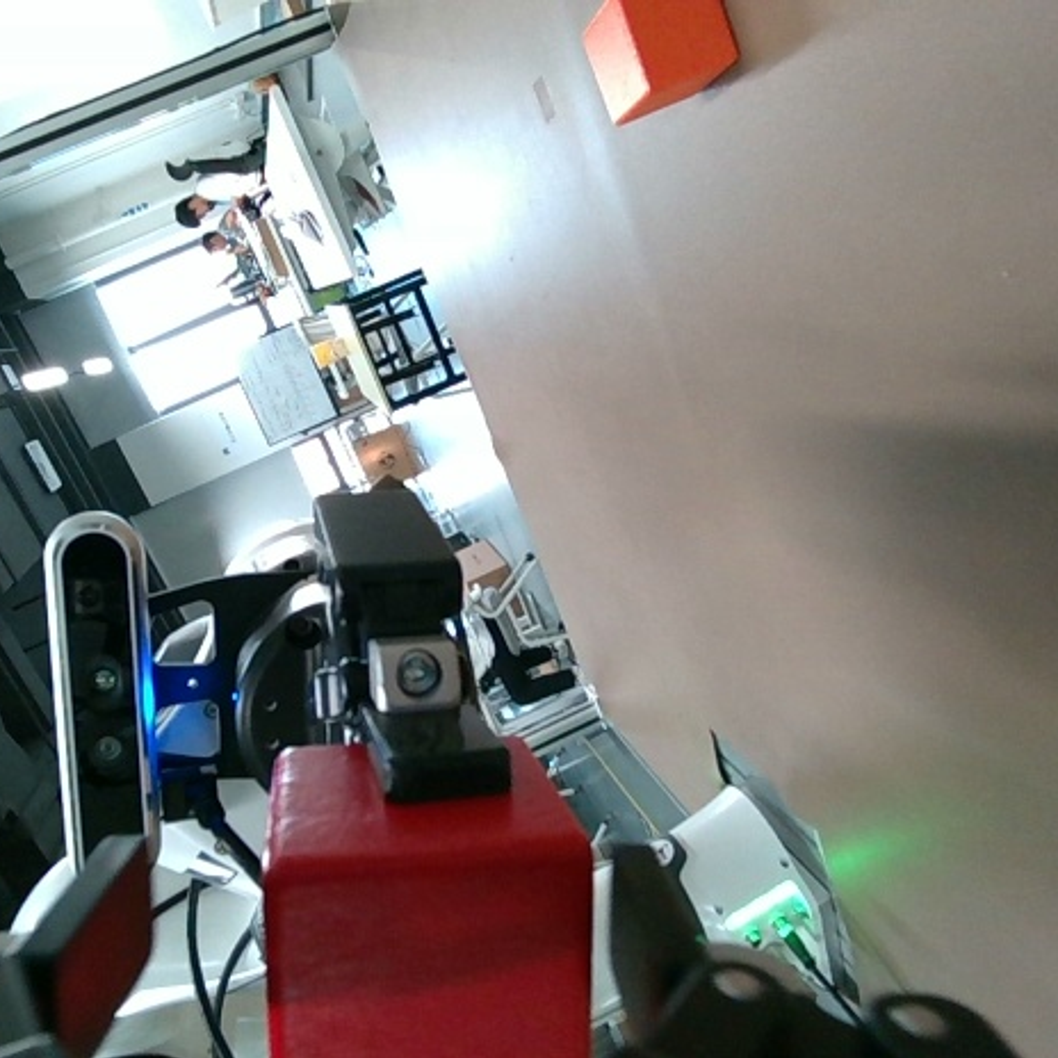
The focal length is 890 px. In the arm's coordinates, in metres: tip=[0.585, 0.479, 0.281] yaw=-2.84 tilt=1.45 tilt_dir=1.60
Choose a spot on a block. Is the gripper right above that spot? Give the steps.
Block: at (425, 947)
Spot straight below the gripper: right of the picture
Gap right in the picture ≈ 0.009 m (measured in the arm's xy plane; from this camera angle, the point appears left of the landing spot)
Gap up in the picture ≈ 0.025 m
Picture right, in the arm's axes = (cos(yaw), sin(yaw)) = (cos(-2.84), sin(-2.84)) = (-0.955, -0.297)
Picture up, in the arm's axes = (-sin(yaw), cos(yaw)) = (0.297, -0.955)
Move = gap right · picture right + gap up · picture up = 0.009 · (-0.955, -0.297) + 0.025 · (0.297, -0.955) = (-0.001, -0.027) m
Goal = tip + move = (0.585, 0.479) + (-0.001, -0.027) = (0.584, 0.452) m
Distance to move = √((-0.001)² + (-0.027)²) = 0.027 m
Lined up (within 0.02 m)? 0.027 ≥ 0.02, so no
